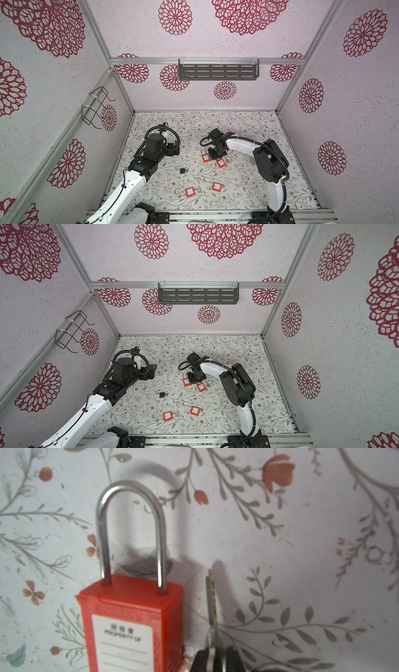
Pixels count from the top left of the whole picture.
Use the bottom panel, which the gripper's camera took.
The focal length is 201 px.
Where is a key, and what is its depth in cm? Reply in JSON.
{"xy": [211, 603], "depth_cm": 9.1}
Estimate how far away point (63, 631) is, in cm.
11.6
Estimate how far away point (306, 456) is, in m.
0.07
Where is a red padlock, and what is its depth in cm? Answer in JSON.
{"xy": [132, 637], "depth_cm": 8.1}
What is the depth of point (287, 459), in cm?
7.2
